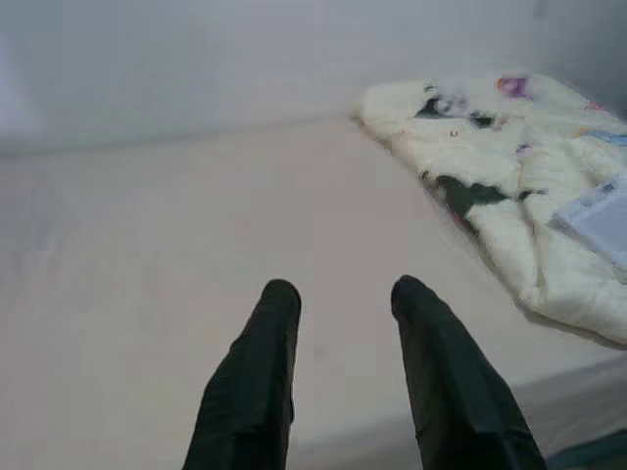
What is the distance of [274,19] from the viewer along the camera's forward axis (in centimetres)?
92.4

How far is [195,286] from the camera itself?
0.617 meters

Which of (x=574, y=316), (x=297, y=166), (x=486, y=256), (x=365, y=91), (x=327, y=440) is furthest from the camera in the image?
(x=365, y=91)

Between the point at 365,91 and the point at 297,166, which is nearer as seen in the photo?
the point at 297,166

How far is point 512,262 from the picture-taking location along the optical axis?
0.585 m

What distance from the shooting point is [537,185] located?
68.3 cm

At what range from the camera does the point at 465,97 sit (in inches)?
41.50

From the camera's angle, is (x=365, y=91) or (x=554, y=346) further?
(x=365, y=91)

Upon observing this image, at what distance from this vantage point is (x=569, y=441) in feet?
1.805

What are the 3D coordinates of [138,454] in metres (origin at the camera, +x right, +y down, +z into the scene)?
(-0.191, 0.238, 0.427)

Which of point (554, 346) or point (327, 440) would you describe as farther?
point (554, 346)

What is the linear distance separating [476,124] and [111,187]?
82.3 cm

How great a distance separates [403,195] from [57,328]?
61.8 centimetres

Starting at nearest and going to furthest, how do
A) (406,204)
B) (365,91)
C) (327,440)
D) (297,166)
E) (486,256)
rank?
1. (327,440)
2. (486,256)
3. (406,204)
4. (297,166)
5. (365,91)

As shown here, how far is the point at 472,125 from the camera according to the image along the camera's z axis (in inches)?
36.45

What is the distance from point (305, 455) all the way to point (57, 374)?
32.9 centimetres

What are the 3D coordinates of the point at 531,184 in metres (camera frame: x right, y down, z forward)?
(0.370, -0.083, 0.692)

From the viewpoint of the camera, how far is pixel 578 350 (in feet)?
1.673

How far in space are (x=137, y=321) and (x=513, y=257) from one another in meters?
0.551

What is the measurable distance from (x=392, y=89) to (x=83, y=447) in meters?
0.972

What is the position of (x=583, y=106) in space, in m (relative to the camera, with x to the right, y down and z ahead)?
(0.694, -0.330, 1.043)

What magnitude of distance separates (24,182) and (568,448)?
1.114m

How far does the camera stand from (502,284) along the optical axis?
1.958 feet
